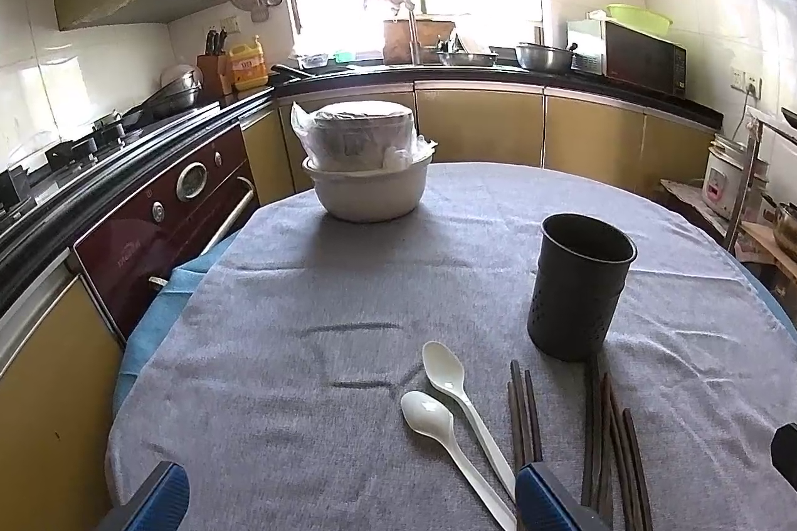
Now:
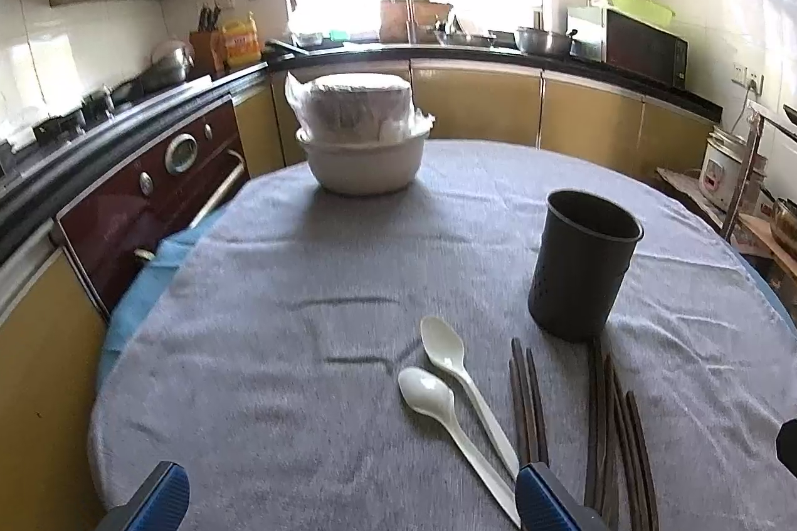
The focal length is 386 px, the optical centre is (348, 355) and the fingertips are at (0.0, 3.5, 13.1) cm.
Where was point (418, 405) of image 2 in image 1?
[419, 427]
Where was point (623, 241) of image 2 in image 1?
[616, 263]
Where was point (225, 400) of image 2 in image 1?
[237, 423]
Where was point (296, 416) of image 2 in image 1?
[305, 439]
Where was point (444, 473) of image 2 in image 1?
[443, 492]
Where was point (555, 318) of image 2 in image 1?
[552, 340]
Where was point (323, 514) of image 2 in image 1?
[329, 530]
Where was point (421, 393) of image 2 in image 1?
[423, 416]
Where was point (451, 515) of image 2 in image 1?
out of view
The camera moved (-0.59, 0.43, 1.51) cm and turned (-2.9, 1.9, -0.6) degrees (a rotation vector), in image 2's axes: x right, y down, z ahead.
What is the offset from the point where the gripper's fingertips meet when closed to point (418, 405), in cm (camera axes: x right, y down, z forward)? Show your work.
In image 1: (419, 427)
Lens distortion: small
Corrected for the turn = (419, 427) rotated by (2.9, -1.9, 0.6) degrees = (405, 407)
Shift in x = 405 - 418 = -13 px
Pixels from centre = 405 - 348 = 57 px
Depth = (focal length * move right - pixels from centre * move ahead) / shift = (386 * (-0.59) - 57 * 1.51) / (-13) = (-227.74 - 86.07) / (-13) = -313.81 / (-13) = 24.1 cm
Right of the camera = (x - centre x) * depth / focal length = (418 - 348) * 24.1 / 386 = 4.4 cm
Down from the camera = (y - centre y) * depth / focal length = (405 - 355) * 24.1 / 386 = 3.1 cm
From the fingertips = (right, down, depth) - fingertips = (4.4, 3.1, 24.1) - (0.0, 3.5, 13.1) = (4.4, -0.4, 11.0) cm
Between the fingers? no
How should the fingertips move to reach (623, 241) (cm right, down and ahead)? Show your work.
In image 1: (616, 263)
Lens distortion: too large to triangulate
Estimated depth ~ 20.5 cm
Right of the camera ~ 18.7 cm
Down from the camera ~ -7.8 cm
From the fingertips = (right, down, depth) - fingertips = (18.7, -7.8, 20.5) - (0.0, 3.5, 13.1) = (18.7, -11.3, 7.4) cm
Between the fingers? no
